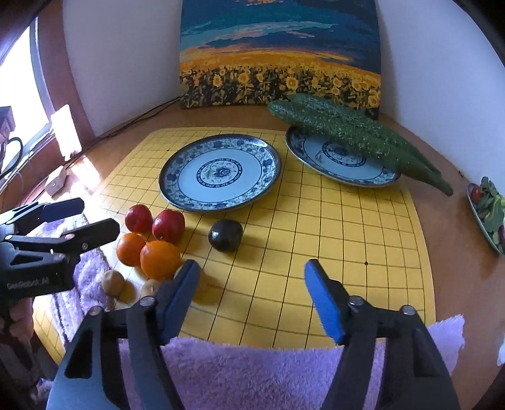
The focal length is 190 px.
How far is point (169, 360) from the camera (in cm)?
8.8
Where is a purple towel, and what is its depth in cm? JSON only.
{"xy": [268, 372], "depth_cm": 9.0}
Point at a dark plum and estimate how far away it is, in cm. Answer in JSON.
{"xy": [225, 235], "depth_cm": 15.2}
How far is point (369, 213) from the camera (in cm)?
18.6
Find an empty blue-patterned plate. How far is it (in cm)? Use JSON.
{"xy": [219, 172], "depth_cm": 23.2}
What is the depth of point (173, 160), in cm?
24.0
